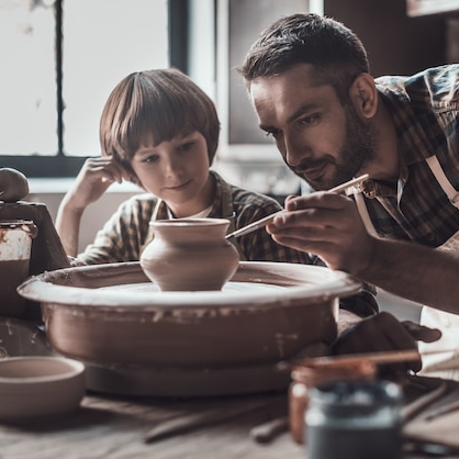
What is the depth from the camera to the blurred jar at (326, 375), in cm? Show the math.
Edges: (293, 439), (375, 364)
True size parallel to the image plane ≈ 15.3 cm
Apparent size = √((375 - 293)² + (439 - 364)²) = 111 px
Focal length ≈ 810 px
Distance from the camera = focal length × true size / apparent size = 810 × 15.3 / 111 = 111.6 cm
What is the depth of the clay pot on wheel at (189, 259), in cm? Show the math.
Edges: (139, 260), (239, 260)
True size parallel to the image plane ≈ 19.2 cm
Apparent size = 239 - 139 = 100 px
Distance from the camera = focal length × true size / apparent size = 810 × 19.2 / 100 = 155.5 cm
